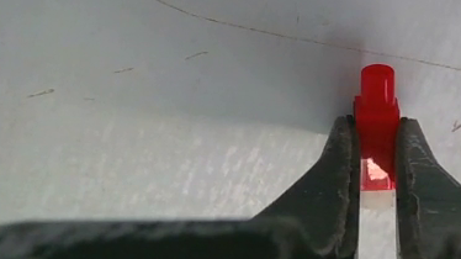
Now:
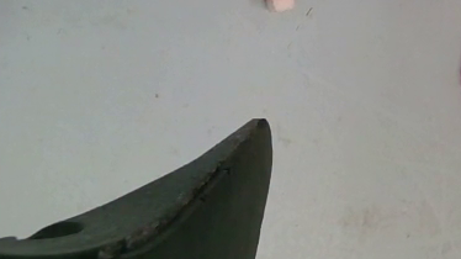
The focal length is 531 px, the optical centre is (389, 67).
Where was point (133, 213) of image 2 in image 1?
on the gripper
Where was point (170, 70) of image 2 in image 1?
hidden
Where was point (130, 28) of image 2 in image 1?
[114, 205]
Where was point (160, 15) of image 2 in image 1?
[163, 187]
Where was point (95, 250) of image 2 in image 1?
on the gripper
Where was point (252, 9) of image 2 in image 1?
hidden
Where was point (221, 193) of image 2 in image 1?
on the gripper
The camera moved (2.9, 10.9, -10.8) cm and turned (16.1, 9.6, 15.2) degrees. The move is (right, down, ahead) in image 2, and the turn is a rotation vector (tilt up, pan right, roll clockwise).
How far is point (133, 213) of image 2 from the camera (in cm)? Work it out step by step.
Match in image 1: it moves with the camera, so can't triangulate
Estimated depth ≈ 8.2 cm
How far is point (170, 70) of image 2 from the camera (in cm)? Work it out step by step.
Match in image 1: hidden, so can't triangulate
Estimated depth ≈ 22.8 cm
